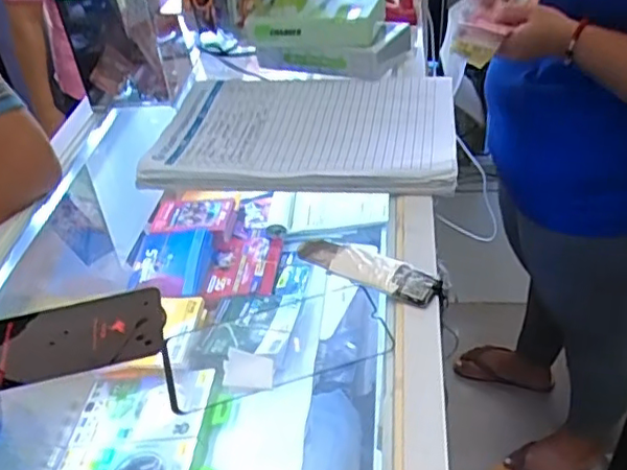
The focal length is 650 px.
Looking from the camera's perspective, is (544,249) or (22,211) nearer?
(22,211)

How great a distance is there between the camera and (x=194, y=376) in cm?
75.2

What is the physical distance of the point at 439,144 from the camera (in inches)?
23.75

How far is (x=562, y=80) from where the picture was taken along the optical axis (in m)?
0.930

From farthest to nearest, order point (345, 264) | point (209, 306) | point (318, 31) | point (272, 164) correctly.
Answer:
point (209, 306)
point (318, 31)
point (272, 164)
point (345, 264)

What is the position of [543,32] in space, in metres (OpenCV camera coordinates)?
(0.344, -0.302, 0.972)

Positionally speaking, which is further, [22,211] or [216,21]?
[216,21]

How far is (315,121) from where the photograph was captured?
67.6cm

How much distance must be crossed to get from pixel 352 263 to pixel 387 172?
0.117 m

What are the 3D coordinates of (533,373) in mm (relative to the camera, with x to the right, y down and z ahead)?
(592, 373, 1754)

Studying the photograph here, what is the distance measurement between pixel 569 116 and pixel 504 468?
942 mm

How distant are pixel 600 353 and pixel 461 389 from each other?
478 millimetres

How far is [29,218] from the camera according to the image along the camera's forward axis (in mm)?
620

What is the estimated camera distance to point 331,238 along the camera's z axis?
92.6 cm

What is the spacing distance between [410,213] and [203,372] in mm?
338

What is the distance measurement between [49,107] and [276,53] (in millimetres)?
1176

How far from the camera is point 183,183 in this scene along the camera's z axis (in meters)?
0.618

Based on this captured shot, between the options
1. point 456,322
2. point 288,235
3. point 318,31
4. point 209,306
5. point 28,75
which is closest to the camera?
point 318,31

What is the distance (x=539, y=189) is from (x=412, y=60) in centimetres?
40.3

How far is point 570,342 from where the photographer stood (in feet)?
4.379

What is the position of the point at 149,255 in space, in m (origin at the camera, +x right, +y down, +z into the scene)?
(-0.230, 0.029, 0.917)

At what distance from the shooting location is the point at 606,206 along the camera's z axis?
3.389 ft

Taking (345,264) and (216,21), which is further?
(216,21)
